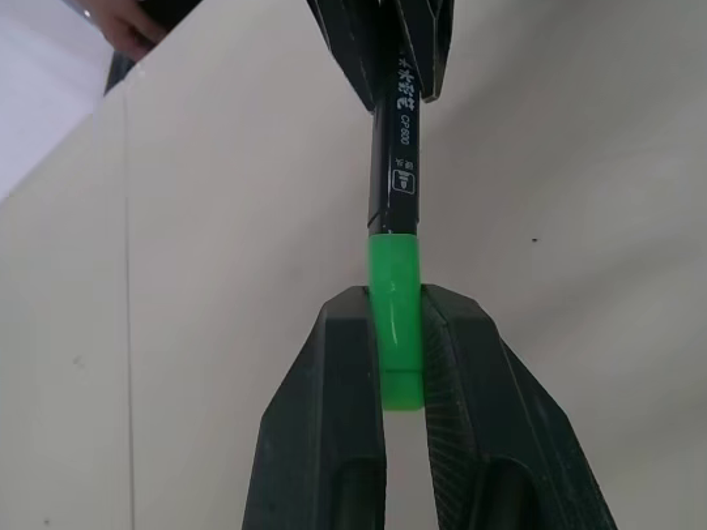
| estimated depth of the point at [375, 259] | 3.9 in |
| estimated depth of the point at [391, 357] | 3.5 in |
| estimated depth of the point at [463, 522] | 2.5 in |
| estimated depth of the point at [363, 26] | 4.6 in |
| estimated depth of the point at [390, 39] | 4.7 in |
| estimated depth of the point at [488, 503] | 2.4 in |
